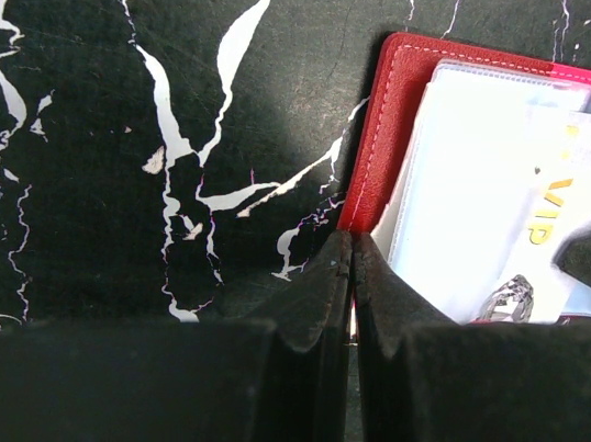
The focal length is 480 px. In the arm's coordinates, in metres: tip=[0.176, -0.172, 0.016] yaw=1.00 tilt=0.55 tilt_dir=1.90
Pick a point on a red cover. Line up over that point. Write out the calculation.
Red cover: at (413, 53)
Spot straight below the gripper: (347, 234)
Offset right in the picture ≈ 0.018 m
Offset up in the picture ≈ 0.057 m
Picture right, in the arm's axes = (cos(yaw), sin(yaw)) = (cos(1.00), sin(1.00)) = (0.540, 0.841)
Picture up, in the arm's axes = (-sin(yaw), cos(yaw)) = (-0.841, 0.540)
Move = offset right · picture right + offset up · picture up = 0.018 · (0.540, 0.841) + 0.057 · (-0.841, 0.540) = (-0.038, 0.046) m
Target = tip + move = (0.176, -0.172) + (-0.038, 0.046) = (0.138, -0.126) m
Length of the move = √((-0.038)² + 0.046²) = 0.060 m
Lined up before the move (within 0.02 m)? 0.060 ≥ 0.02, so no
